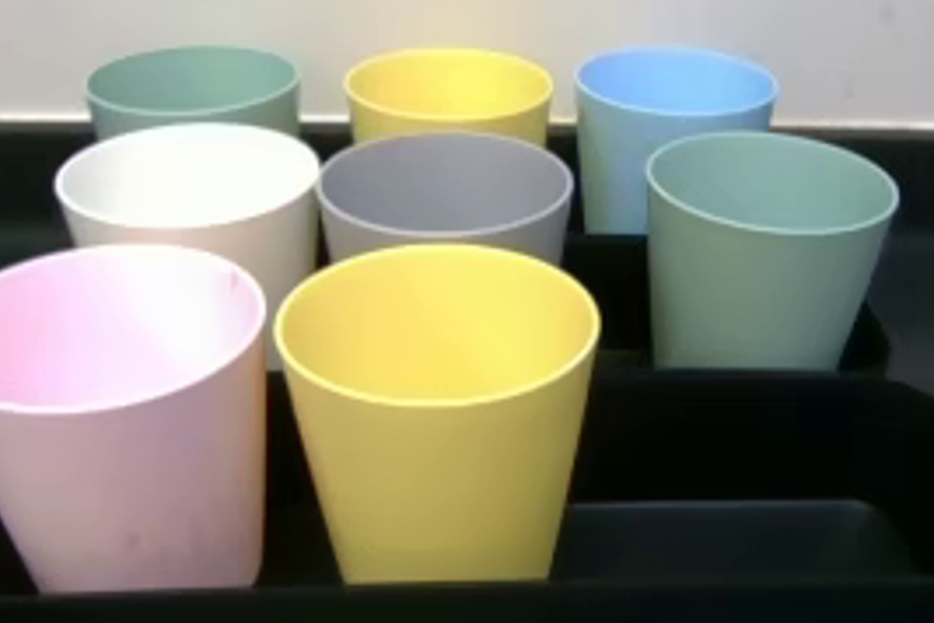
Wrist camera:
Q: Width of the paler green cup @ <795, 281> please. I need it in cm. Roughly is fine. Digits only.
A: 7
